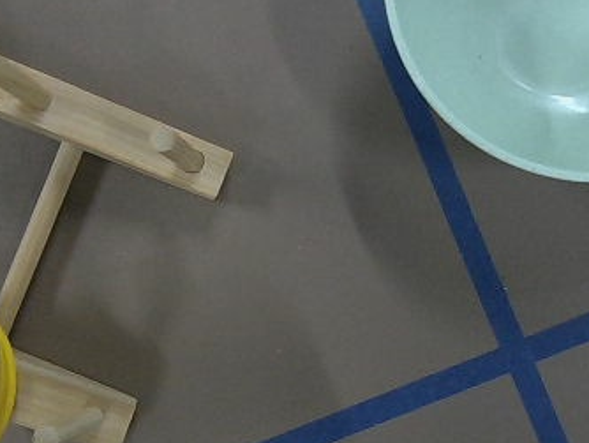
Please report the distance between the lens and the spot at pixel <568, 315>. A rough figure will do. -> I'd say 30 cm.
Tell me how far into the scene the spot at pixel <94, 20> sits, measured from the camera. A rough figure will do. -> Roughly 33 cm.
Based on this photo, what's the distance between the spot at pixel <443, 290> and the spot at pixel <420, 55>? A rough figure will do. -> Around 9 cm.
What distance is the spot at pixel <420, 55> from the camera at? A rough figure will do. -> 27 cm or so.
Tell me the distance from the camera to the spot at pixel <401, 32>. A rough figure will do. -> The camera is 26 cm from the spot at pixel <401, 32>.
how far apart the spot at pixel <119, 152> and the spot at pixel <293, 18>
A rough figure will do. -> That's roughly 9 cm.
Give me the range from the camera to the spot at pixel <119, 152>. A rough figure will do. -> I'd say 30 cm.
